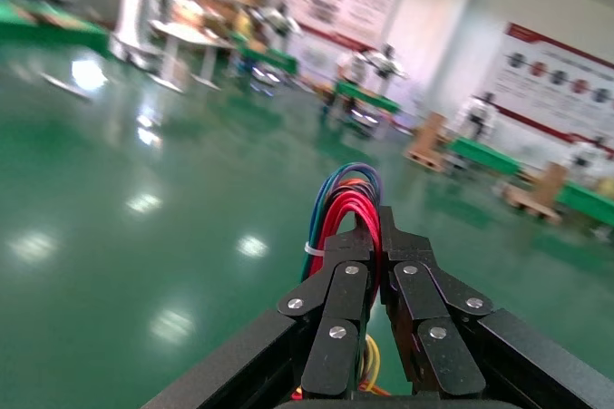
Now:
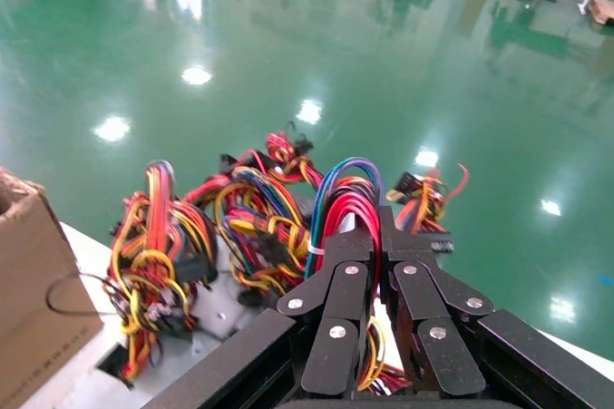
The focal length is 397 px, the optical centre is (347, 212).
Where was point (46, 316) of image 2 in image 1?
out of view
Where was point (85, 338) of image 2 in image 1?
out of view
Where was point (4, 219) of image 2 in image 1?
out of view
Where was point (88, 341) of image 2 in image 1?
out of view
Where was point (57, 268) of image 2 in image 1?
out of view
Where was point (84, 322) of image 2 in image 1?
out of view
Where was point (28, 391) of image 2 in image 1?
out of view
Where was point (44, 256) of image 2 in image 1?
out of view
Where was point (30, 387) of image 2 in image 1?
out of view
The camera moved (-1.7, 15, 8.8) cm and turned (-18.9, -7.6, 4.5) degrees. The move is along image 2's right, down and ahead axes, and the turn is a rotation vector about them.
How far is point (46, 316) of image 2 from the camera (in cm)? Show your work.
In image 1: out of view, so can't triangulate
Depth by eye ≈ 46.3 cm
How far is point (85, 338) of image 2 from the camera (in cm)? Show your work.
In image 1: out of view, so can't triangulate
Depth by eye ≈ 54.9 cm
